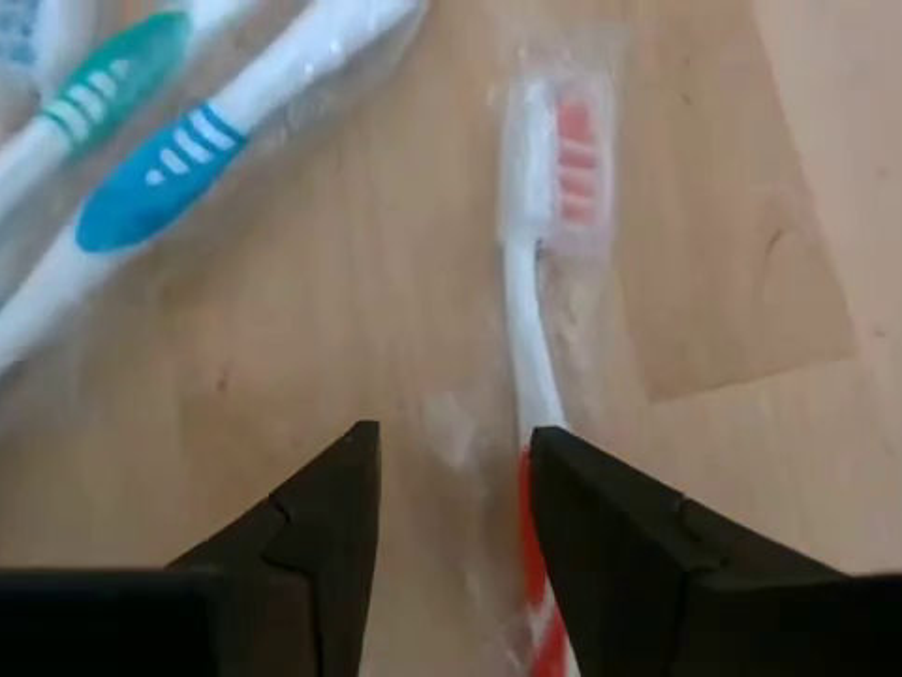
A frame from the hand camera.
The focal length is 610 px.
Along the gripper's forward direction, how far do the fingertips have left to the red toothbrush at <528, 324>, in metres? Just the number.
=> 0.020
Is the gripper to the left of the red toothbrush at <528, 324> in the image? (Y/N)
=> Y.
